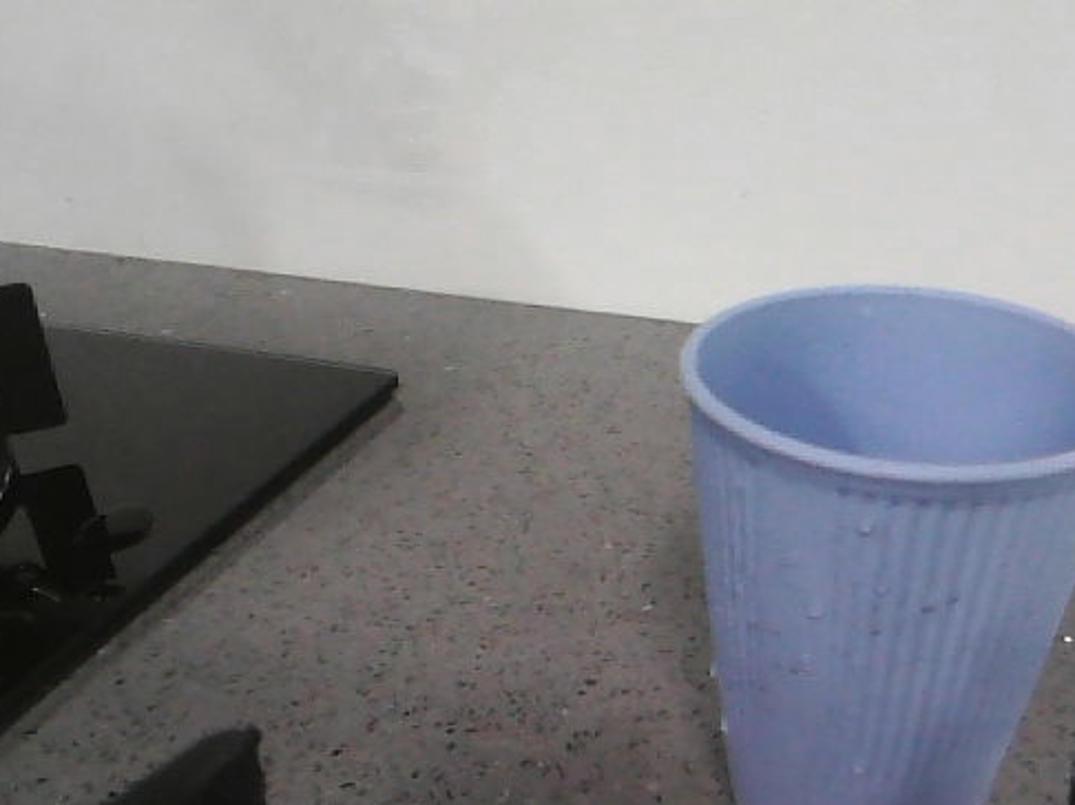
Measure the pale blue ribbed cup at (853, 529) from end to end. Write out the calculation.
Real span ≈ 11.8 cm
Edges: (739, 801), (953, 294)
Apparent span = sqrt((953 - 739)^2 + (801 - 294)^2) = 550 px
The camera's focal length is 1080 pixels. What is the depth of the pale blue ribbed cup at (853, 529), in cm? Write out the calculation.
Depth = focal length * real span / apparent span = 1080 * 11.8 / 550 = 23.2 cm
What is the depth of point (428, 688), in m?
0.282
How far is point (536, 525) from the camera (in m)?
0.353
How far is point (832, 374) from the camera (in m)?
0.234
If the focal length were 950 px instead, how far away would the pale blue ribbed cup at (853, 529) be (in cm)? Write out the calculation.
Depth = focal length * real span / apparent span = 950 * 11.8 / 550 = 20.4 cm
